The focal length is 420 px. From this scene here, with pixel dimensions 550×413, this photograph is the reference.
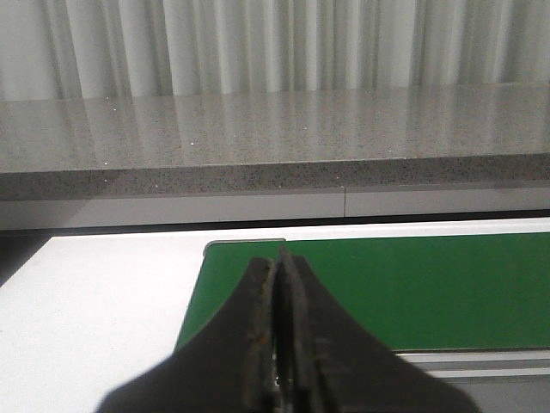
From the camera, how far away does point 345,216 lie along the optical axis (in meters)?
0.599

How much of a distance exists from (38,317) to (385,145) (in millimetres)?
476

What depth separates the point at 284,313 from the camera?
0.108 m

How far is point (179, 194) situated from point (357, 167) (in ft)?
0.803

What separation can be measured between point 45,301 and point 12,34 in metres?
0.843

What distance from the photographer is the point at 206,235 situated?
58.3 cm

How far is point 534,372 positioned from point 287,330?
25.1 centimetres

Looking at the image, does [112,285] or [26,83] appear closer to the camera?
[112,285]

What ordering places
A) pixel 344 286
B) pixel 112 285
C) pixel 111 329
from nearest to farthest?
pixel 344 286, pixel 111 329, pixel 112 285

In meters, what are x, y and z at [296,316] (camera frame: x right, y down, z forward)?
(0.004, 0.027, 0.088)

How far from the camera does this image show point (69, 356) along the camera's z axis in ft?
1.229

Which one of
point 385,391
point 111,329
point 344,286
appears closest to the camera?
point 385,391

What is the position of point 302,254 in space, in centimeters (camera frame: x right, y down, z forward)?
(2.5, 6.2, 39.1)

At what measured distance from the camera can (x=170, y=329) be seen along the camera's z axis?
1.324ft

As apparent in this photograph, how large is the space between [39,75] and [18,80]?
55mm

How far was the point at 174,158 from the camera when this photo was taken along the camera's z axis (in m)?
0.598

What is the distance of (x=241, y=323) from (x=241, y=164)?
48.6cm

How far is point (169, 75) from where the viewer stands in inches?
42.75

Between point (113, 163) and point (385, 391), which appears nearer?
point (385, 391)

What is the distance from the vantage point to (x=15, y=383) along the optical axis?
0.348 metres

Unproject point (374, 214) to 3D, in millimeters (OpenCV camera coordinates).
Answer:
(139, 38, 596)

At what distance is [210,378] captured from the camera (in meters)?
0.062

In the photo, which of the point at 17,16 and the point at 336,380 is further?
the point at 17,16
